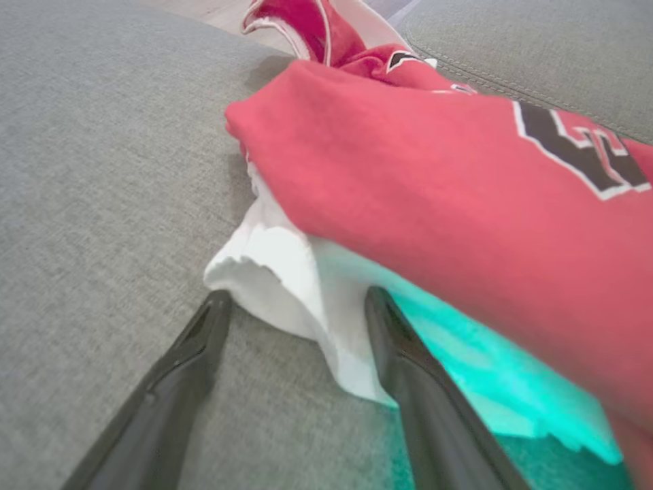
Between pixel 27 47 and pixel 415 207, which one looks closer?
pixel 415 207

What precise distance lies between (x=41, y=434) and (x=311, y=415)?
0.07m

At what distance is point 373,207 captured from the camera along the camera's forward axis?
0.293ft

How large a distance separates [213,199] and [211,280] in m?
0.04

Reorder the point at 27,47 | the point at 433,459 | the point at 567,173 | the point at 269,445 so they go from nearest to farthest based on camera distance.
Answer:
the point at 433,459
the point at 269,445
the point at 567,173
the point at 27,47

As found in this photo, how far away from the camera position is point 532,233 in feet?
0.28

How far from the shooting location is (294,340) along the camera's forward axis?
0.10 meters

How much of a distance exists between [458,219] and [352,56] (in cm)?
14.7

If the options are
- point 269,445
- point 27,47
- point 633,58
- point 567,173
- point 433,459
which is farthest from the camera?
point 633,58

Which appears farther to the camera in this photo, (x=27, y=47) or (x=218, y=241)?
(x=27, y=47)

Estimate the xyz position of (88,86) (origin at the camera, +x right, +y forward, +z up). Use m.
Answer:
(-0.127, 0.171, 0.085)

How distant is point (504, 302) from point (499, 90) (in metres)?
0.30

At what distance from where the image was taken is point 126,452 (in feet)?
0.18

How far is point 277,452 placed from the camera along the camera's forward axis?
0.08 metres

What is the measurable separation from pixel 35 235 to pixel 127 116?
76mm

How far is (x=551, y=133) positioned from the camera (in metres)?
0.12

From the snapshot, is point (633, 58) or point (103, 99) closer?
point (103, 99)

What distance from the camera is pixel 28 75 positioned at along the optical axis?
17.3 centimetres

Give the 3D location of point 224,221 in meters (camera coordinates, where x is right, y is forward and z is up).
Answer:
(-0.038, 0.124, 0.009)

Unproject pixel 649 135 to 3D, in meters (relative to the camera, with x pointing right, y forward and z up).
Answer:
(0.260, 0.290, 0.088)

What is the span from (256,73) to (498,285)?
0.18 m

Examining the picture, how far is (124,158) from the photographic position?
0.456 feet

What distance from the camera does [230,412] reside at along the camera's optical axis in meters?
0.08
